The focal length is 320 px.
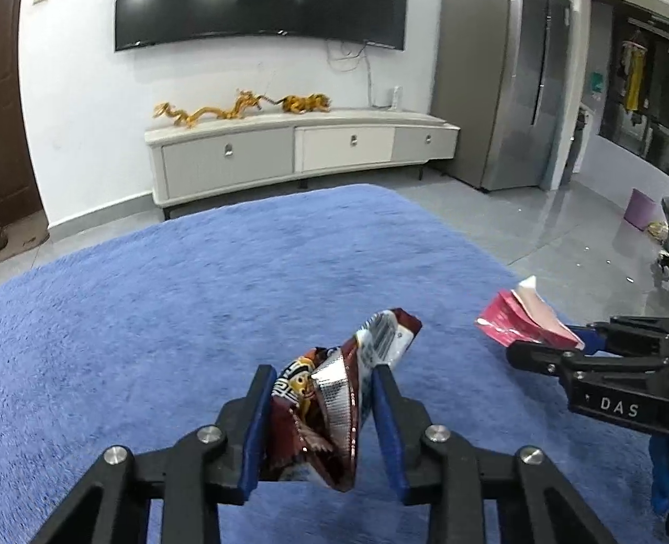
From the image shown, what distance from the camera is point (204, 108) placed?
4.006 feet

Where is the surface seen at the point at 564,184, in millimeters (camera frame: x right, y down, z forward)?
(2459, -974, 2707)

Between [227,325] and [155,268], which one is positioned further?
[155,268]

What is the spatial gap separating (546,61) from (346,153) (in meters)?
1.67

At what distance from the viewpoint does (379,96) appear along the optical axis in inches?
70.88

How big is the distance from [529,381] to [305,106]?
5.186ft

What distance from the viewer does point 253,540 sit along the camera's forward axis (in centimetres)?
11.2

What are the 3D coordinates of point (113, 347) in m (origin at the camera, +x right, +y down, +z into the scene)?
(-0.169, 0.056, 0.198)

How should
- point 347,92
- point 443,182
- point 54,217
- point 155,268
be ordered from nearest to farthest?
1. point 155,268
2. point 54,217
3. point 347,92
4. point 443,182

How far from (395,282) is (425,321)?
0.05 metres

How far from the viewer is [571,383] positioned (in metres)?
0.12

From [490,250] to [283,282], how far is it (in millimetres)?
1308

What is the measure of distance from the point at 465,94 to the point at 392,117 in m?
0.63

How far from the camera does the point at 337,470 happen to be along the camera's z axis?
0.09 m

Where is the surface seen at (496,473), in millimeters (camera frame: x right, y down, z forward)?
(41, 49, 61)

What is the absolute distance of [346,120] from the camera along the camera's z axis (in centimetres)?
146.8

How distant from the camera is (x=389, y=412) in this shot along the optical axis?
3.38 inches

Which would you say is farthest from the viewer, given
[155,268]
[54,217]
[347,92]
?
[347,92]

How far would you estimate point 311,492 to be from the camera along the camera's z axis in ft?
0.45

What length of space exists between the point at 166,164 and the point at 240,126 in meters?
0.34

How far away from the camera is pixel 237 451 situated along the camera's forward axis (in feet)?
0.22

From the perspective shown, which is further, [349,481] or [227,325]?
[227,325]

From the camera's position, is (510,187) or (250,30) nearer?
(250,30)
